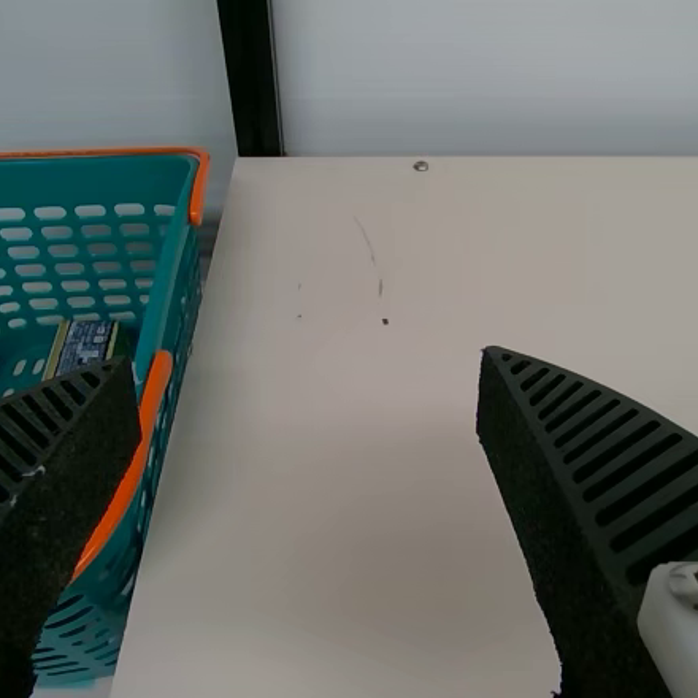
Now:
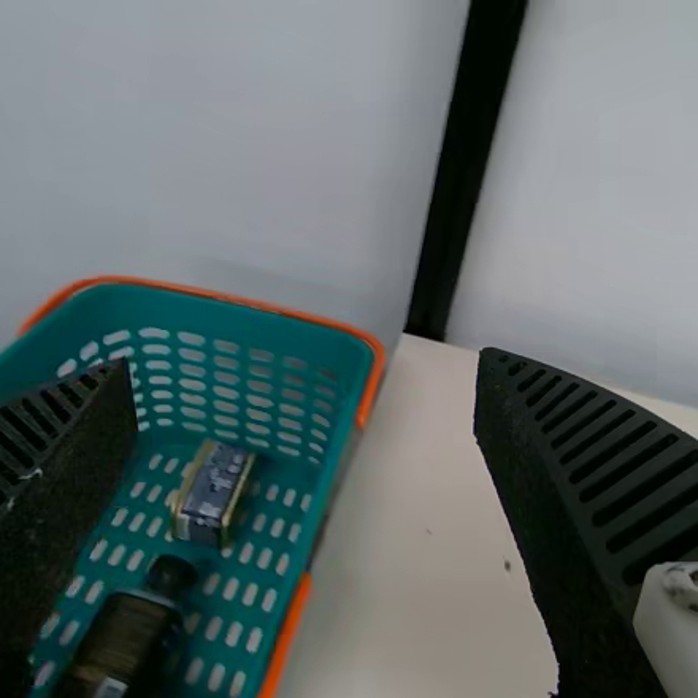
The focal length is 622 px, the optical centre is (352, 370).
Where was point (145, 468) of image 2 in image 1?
[10, 375]
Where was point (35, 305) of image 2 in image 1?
out of view
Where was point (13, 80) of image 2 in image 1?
out of view
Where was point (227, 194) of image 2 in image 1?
[8, 59]
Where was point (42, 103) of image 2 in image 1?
out of view
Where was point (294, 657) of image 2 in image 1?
[187, 463]
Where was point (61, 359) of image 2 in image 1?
out of view
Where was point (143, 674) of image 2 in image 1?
hidden
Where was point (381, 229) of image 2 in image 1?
[185, 53]
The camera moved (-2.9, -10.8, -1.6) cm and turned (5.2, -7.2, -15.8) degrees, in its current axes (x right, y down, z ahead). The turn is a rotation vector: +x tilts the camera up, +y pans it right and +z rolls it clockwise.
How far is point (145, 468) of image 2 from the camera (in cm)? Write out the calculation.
Same point in image 1: (10, 375)
Lens distortion: small
Without the rotation = (10, 375) rotated by (-5.2, 7.2, 15.8) degrees = (109, 351)
Disparity in y = 351 − 468 = -117 px
Pixels from centre = 351 − 370 = -19 px
Depth = (focal length × move down − pixels from centre × move ahead) / disparity = (622 × (-10.8) − (-19) × (-1.6)) / (-117) = (-6717.6 − 30.4) / (-117) = -6748 / (-117) = 57.7 cm
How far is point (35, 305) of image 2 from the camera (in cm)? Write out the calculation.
Same point in image 1: out of view, so can't triangulate
Depth ≈ 76.7 cm
